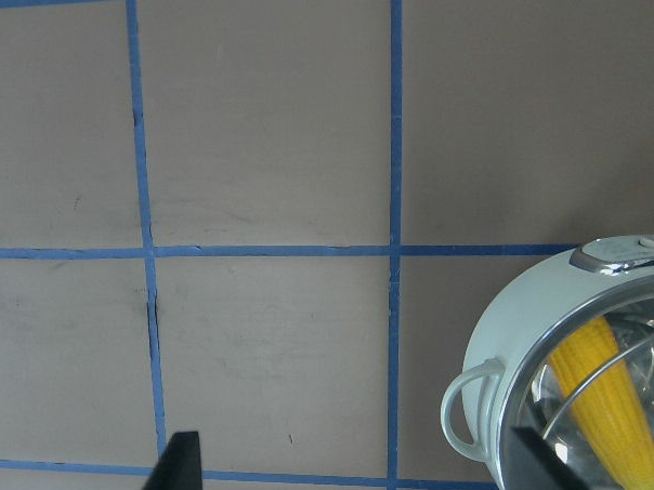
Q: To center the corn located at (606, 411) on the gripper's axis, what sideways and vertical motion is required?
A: Shift 210 millimeters right and 78 millimeters down.
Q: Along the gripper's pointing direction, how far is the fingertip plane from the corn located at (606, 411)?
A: 207 millimeters from the fingertips.
